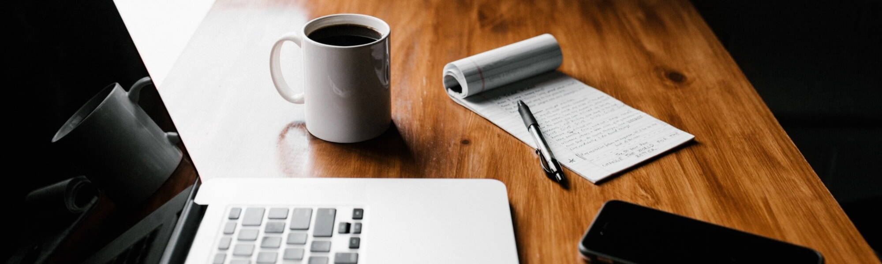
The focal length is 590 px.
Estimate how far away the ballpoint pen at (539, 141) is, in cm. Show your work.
Edge pixels: (518, 100), (562, 184)
True span parallel to the image plane ≈ 10.4 cm
Span in the image = √((562 − 518)² + (184 − 100)²) = 95 px
Distance from the camera = focal length × true span ÷ span in the image = 590 × 10.4 ÷ 95 = 64.6 cm
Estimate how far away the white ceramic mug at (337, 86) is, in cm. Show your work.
Edge pixels: (333, 14), (333, 142)
True span parallel to the image plane ≈ 13.7 cm
Span in the image = 142 − 14 = 128 px
Distance from the camera = focal length × true span ÷ span in the image = 590 × 13.7 ÷ 128 = 63.1 cm
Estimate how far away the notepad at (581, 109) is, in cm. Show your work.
Edge pixels: (444, 67), (693, 139)
True span parallel to the image plane ≈ 32.8 cm
Span in the image = √((693 − 444)² + (139 − 67)²) = 259 px
Distance from the camera = focal length × true span ÷ span in the image = 590 × 32.8 ÷ 259 = 74.7 cm
